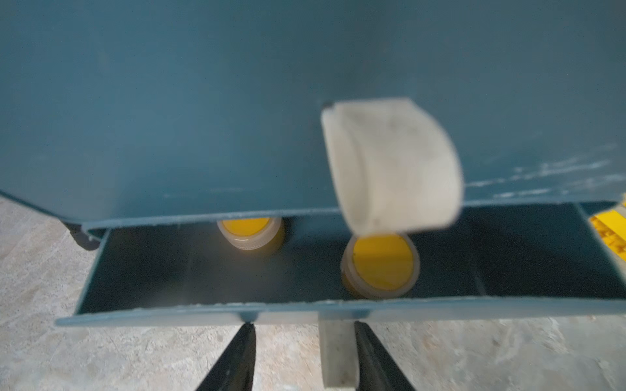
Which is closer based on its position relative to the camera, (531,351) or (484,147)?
(484,147)

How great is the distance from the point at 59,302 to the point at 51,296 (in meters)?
0.014

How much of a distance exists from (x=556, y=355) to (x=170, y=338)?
0.327 meters

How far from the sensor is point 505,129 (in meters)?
0.044

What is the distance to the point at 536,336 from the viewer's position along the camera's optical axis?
183 millimetres

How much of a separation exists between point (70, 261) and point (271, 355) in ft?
0.795

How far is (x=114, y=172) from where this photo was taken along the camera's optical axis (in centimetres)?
5.2

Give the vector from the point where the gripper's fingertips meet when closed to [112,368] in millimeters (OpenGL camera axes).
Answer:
(-171, -84, -99)

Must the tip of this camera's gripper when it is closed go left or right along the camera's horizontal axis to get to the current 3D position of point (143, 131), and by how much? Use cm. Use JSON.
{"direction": "left", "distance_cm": 3.3}

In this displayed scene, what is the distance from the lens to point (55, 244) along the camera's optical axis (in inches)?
9.89

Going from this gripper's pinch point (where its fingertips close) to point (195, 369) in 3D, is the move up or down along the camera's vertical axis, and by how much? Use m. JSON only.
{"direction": "down", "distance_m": 0.081}

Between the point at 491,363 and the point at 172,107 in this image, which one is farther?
the point at 491,363

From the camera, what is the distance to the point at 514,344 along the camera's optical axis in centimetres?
18.1

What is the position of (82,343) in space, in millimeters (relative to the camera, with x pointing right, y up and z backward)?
(-207, -120, -204)

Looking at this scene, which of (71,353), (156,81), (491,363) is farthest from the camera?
(71,353)

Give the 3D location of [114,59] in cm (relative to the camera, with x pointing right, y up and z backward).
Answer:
(-3.1, 2.3, -3.6)

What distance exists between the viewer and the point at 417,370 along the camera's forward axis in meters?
0.178

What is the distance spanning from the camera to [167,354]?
0.195 metres

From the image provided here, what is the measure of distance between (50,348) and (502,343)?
15.88 inches

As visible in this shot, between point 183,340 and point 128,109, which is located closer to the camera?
point 128,109

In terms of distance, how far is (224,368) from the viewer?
6.5 centimetres

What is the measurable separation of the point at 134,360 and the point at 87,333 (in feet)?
0.191

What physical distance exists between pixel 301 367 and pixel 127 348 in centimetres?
16.0

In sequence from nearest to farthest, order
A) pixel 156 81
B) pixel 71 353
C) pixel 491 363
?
pixel 156 81 < pixel 491 363 < pixel 71 353

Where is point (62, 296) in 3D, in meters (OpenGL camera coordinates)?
(-0.249, -0.087, -0.225)

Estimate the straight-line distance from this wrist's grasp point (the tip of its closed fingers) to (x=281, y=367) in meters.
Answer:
0.119

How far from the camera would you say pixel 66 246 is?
0.817ft
